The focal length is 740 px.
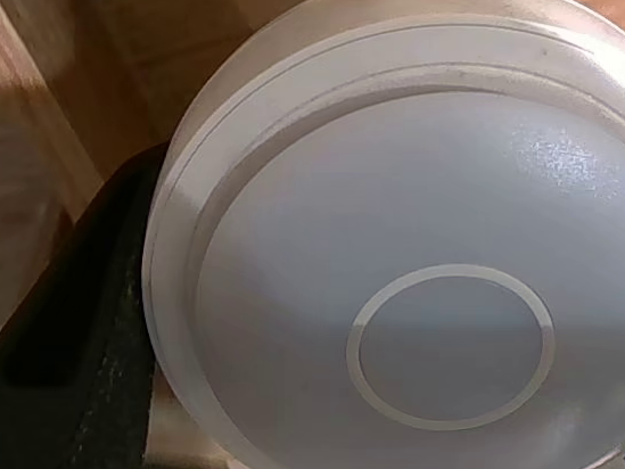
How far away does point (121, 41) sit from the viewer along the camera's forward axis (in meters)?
0.240

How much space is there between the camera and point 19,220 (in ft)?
2.963

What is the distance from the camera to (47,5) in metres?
0.197

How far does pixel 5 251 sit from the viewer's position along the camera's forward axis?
929 millimetres

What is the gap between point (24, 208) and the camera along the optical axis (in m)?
0.895

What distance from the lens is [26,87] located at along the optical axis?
7.15 inches

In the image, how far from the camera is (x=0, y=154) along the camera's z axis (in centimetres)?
85.5
